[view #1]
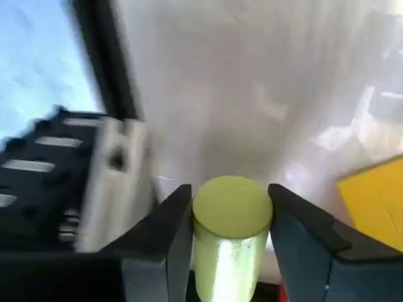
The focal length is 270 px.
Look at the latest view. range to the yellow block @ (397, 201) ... 96 mm.
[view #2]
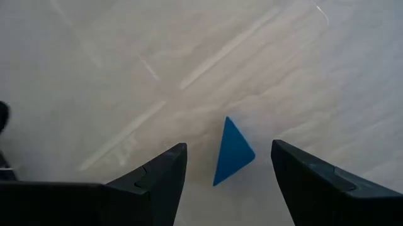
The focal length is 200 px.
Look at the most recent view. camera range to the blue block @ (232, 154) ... 132 mm.
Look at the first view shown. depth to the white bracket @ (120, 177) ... 119 mm.
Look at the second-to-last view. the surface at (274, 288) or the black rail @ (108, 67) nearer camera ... The black rail @ (108, 67).
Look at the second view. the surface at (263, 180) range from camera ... 140 mm.
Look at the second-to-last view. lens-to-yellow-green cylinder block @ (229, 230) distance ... 87 mm.
